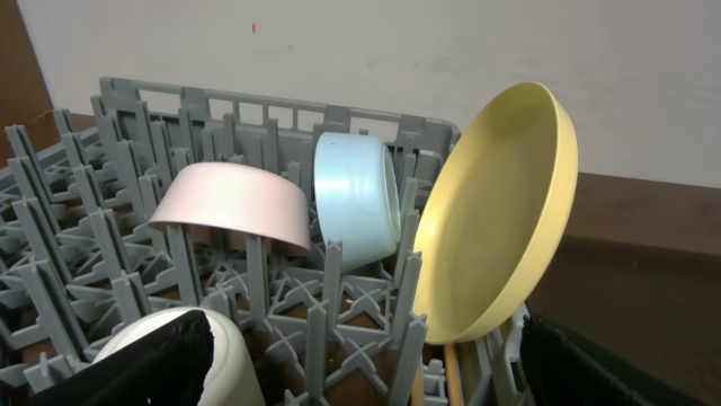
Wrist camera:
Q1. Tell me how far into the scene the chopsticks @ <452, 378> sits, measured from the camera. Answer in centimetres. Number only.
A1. 24.6

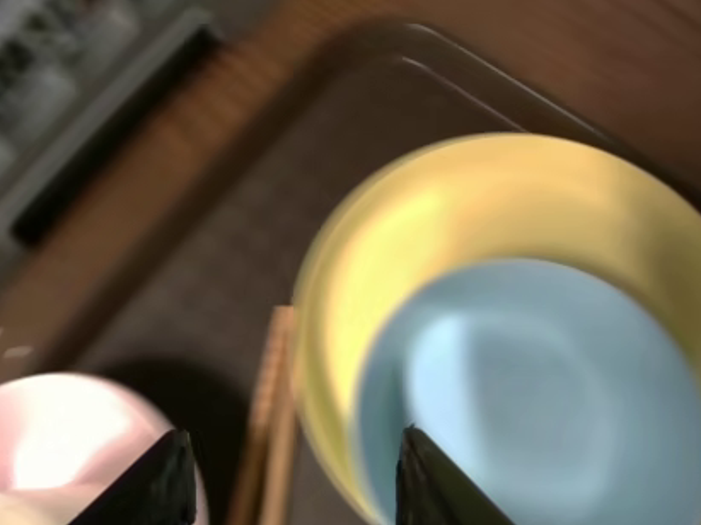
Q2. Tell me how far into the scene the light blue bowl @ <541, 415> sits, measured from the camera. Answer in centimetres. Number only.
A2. 24.1

